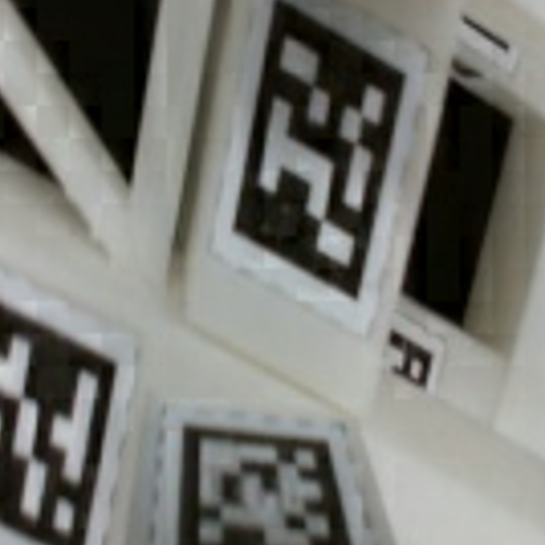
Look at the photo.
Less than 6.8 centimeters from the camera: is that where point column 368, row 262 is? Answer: no
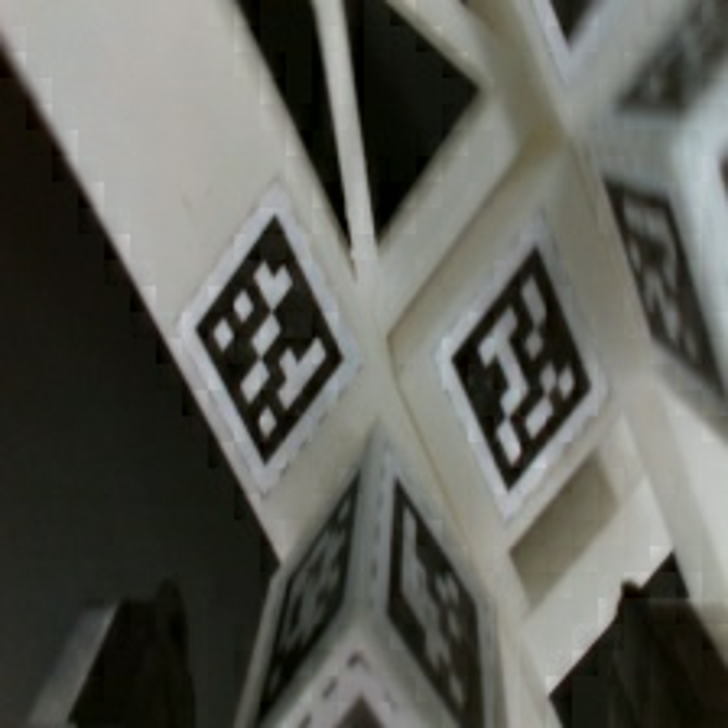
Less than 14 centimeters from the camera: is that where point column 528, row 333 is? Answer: yes
